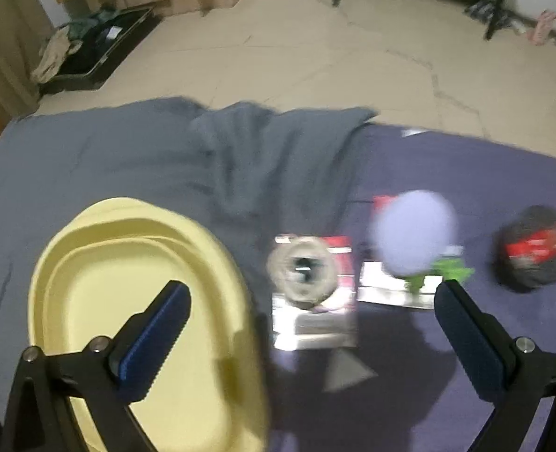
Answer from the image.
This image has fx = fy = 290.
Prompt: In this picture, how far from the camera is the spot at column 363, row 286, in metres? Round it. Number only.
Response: 0.21

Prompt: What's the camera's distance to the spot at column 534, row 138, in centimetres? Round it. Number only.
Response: 73

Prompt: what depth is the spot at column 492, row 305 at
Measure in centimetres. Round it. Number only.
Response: 19

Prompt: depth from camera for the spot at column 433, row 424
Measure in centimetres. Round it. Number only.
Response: 17

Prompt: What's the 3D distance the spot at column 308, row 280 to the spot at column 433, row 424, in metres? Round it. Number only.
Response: 0.17

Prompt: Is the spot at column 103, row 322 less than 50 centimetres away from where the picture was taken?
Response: Yes

